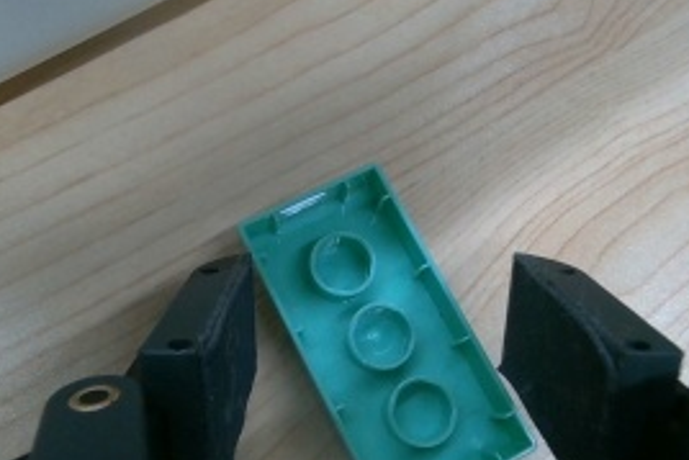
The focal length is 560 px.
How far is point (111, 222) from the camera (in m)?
0.12
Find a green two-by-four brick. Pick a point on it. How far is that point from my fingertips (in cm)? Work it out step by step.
Where the fingertips would meet: at (374, 305), depth ≈ 11.4 cm
Green two-by-four brick: at (386, 345), depth ≈ 11.0 cm
Forward = object depth - fingertip depth = 11.0 - 11.4 = -0.4 cm
Right of the fingertips ≈ 0.2 cm
Down from the fingertips ≈ 0.8 cm
Total distance = sqrt(forward^2 + right^2 + down^2) = sqrt((-0.4)^2 + 0.2^2 + 0.8^2) = 0.9 cm
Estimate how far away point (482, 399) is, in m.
0.11
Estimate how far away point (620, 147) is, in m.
0.14
